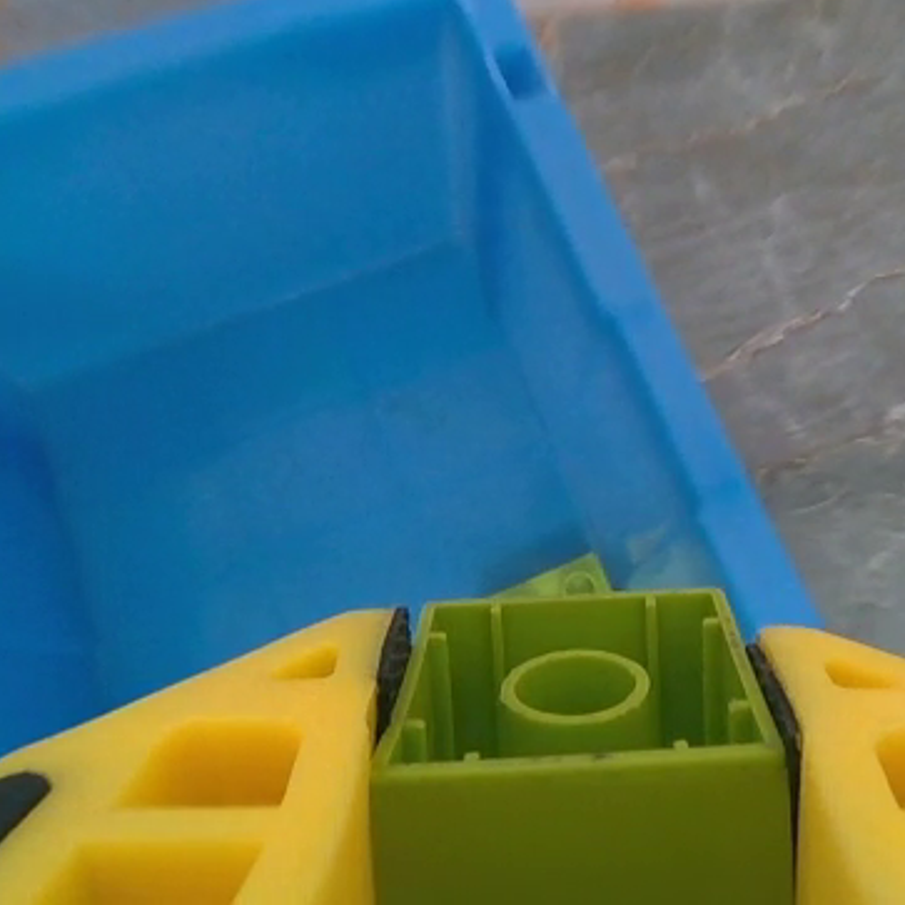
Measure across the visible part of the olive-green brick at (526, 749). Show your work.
Actual size ≈ 2.8 cm
Endpoints: (377, 749), (784, 749)
Size in pixels = 784 - 377 = 407 px
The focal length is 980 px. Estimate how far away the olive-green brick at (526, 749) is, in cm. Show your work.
Depth = focal length × actual size / size in pixels = 980 × 2.8 / 407 = 6.7 cm
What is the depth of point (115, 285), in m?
0.24
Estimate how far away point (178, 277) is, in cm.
25.1
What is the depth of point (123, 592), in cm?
25.0
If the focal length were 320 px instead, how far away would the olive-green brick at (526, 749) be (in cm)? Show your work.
Depth = focal length × actual size / size in pixels = 320 × 2.8 / 407 = 2.2 cm
